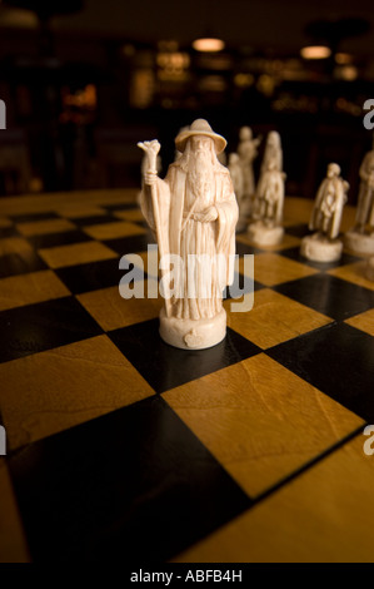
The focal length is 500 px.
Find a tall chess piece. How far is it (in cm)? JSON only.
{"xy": [192, 234], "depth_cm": 20.4}
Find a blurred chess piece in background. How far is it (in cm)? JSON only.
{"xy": [327, 218], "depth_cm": 31.4}
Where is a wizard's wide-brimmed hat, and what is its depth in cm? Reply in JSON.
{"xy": [200, 130], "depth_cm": 19.0}
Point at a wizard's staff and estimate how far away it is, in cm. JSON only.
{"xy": [153, 169], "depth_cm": 18.8}
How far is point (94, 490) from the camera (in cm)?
14.6
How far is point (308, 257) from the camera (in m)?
0.326
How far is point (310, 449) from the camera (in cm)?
16.0
